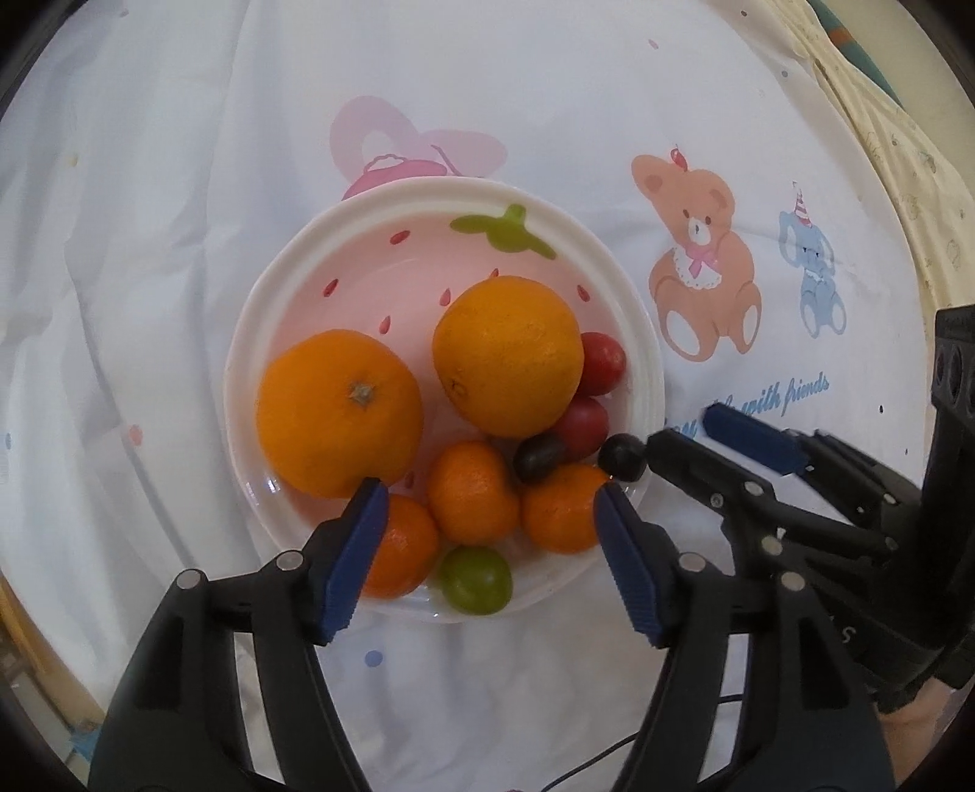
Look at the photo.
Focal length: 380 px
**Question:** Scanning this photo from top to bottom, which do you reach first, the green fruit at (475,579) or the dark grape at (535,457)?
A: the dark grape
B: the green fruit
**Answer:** A

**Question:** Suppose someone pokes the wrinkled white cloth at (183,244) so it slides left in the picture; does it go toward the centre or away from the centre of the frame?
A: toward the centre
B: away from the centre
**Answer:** B

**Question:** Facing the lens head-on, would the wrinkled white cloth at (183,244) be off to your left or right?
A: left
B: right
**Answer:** B

